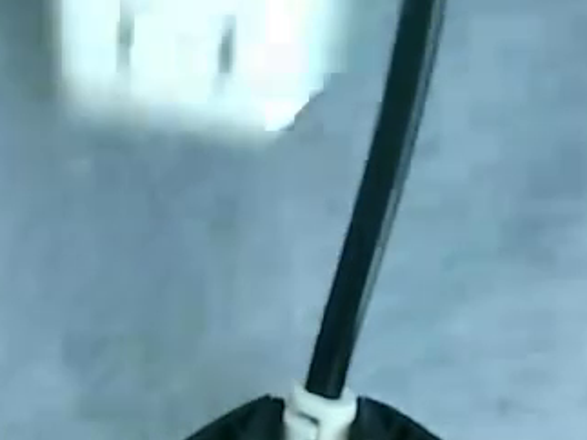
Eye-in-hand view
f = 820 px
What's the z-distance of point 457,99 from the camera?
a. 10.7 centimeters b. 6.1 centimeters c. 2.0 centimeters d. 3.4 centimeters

a.

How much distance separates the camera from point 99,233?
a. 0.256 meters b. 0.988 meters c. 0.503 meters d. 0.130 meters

d.

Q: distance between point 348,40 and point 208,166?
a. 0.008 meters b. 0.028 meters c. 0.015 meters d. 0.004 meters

b.

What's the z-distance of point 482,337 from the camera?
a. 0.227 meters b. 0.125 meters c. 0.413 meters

b.

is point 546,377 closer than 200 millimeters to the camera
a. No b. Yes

b.

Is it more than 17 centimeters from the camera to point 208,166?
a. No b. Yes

a.

